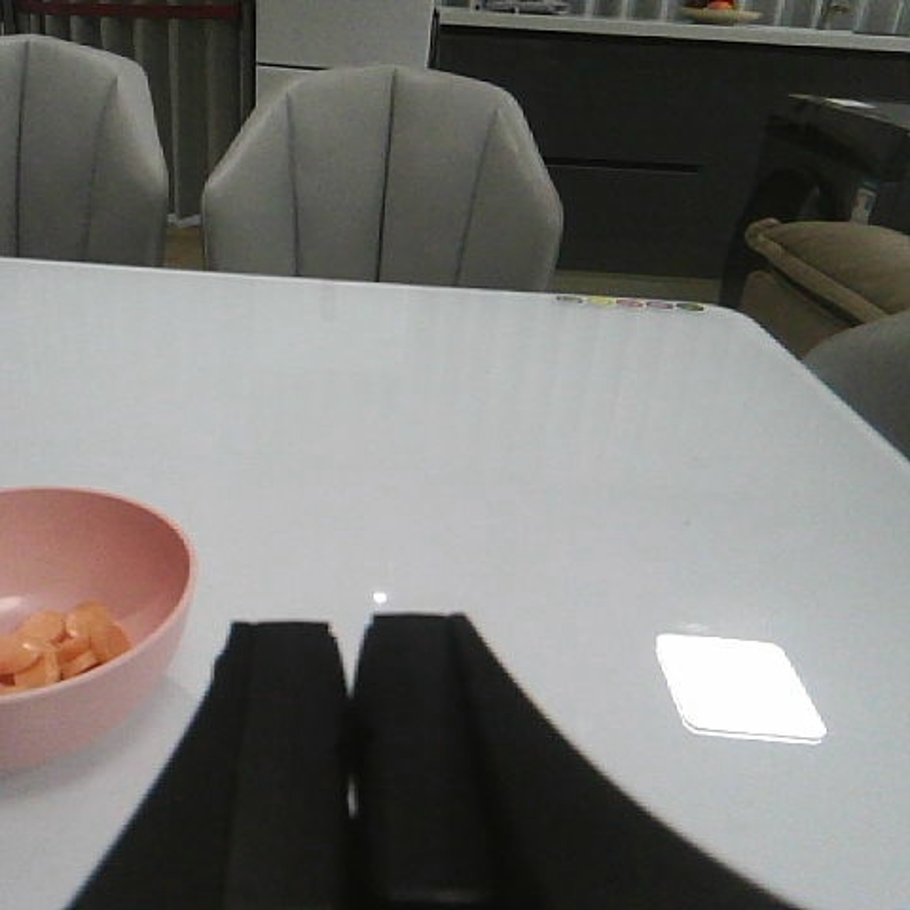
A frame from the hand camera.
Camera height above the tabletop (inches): 10
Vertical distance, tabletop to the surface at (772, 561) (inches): 0
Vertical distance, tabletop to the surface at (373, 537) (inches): 0
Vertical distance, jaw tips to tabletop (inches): 7
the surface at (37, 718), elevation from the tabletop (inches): 2
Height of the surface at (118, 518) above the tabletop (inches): 2
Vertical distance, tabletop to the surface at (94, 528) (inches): 2
